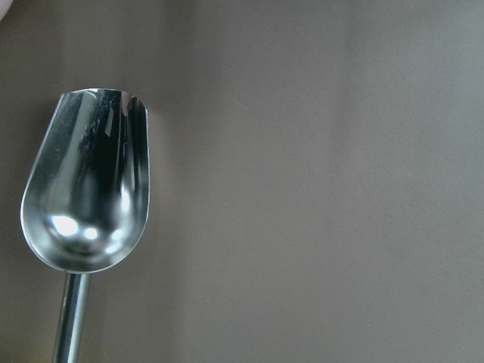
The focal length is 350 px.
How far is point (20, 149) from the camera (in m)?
0.307
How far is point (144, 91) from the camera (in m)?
0.302
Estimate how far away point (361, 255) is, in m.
0.322
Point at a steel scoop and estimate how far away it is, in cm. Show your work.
Location: (85, 211)
Endpoints: (22, 225), (144, 225)
Size in the image = 144 - 22 = 122 px
Physical size ≈ 9.4 cm
Depth = focal length · physical size / size in the image = 350 · 9.4 / 122 = 27.0 cm
